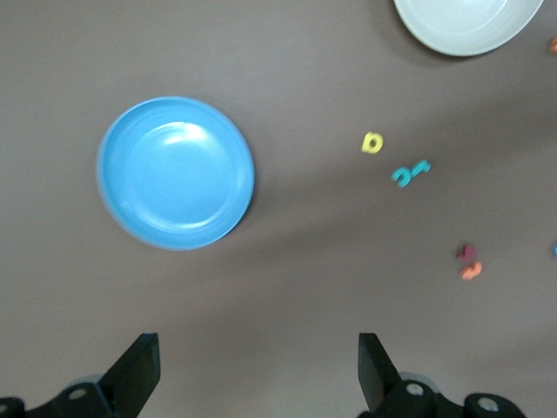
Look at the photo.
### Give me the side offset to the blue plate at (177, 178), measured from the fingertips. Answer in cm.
left by 13.1 centimetres

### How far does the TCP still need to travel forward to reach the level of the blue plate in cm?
about 29.9 centimetres

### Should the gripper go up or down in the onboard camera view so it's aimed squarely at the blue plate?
up

